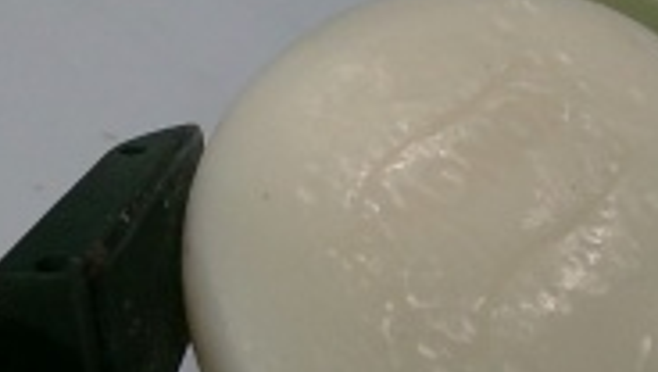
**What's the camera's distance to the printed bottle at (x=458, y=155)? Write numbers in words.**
not visible

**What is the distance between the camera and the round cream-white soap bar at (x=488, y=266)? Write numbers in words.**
seven centimetres

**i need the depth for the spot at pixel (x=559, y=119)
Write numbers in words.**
eight centimetres

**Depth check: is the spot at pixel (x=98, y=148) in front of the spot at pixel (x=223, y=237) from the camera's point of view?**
no

